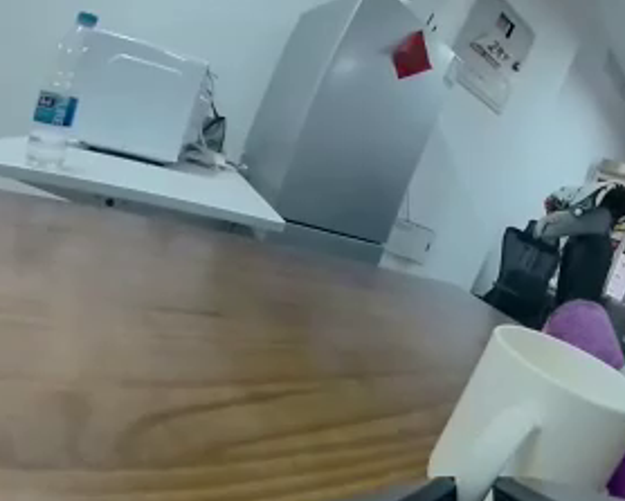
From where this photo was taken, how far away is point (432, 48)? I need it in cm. 121.6 centimetres
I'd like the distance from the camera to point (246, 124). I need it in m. 1.679 metres
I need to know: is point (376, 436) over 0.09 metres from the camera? yes
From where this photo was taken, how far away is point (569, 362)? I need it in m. 0.120 metres
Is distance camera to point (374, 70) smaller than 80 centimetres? no
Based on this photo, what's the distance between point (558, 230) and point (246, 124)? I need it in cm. 144.6 centimetres
